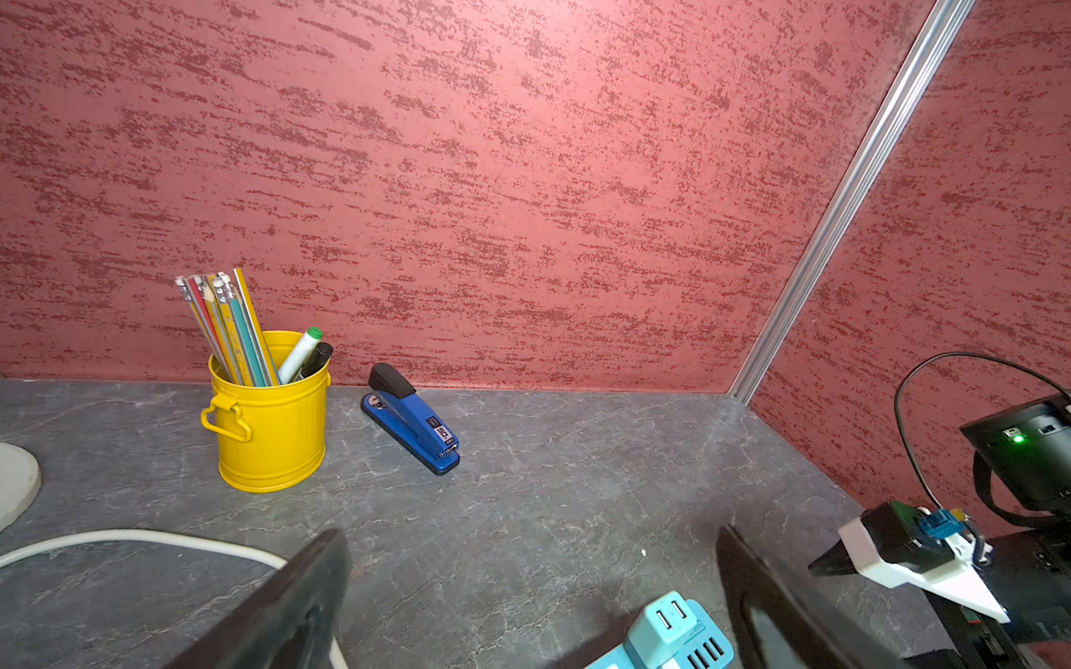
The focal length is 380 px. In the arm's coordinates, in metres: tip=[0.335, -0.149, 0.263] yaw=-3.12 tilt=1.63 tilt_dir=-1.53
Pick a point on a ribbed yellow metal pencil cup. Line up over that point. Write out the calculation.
Ribbed yellow metal pencil cup: pixel (269, 421)
Where the gripper would land: below the picture
Gap right in the picture ~ -0.192 m
Gap up in the picture ~ 0.205 m
Picture right, in the arm's axes = (cos(yaw), sin(yaw)) = (cos(-3.12), sin(-3.12)) = (-1.000, -0.022)
Picture up, in the arm's axes = (-sin(yaw), cos(yaw)) = (0.022, -1.000)
Move = gap right * picture right + gap up * picture up = -0.192 * (-1.000, -0.022) + 0.205 * (0.022, -1.000) = (0.197, -0.201) m
Goal = tip + move = (0.335, -0.149) + (0.197, -0.201) = (0.532, -0.350) m
Distance to move = sqrt(0.197**2 + (-0.201)**2) = 0.281 m
Lined up before the move (within 0.02 m)? 0.281 >= 0.02, so no
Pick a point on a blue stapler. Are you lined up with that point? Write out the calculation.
Blue stapler: pixel (392, 405)
Where the gripper would land: below the picture
Gap right in the picture ~ -0.116 m
Gap up in the picture ~ 0.317 m
Picture right, in the arm's axes = (cos(yaw), sin(yaw)) = (cos(-3.12), sin(-3.12)) = (-1.000, -0.022)
Picture up, in the arm's axes = (-sin(yaw), cos(yaw)) = (0.022, -1.000)
Move = gap right * picture right + gap up * picture up = -0.116 * (-1.000, -0.022) + 0.317 * (0.022, -1.000) = (0.123, -0.314) m
Goal = tip + move = (0.335, -0.149) + (0.123, -0.314) = (0.458, -0.463) m
Distance to move = sqrt(0.123**2 + (-0.314)**2) = 0.337 m
Lined up (within 0.02 m)? 0.337 >= 0.02, so no
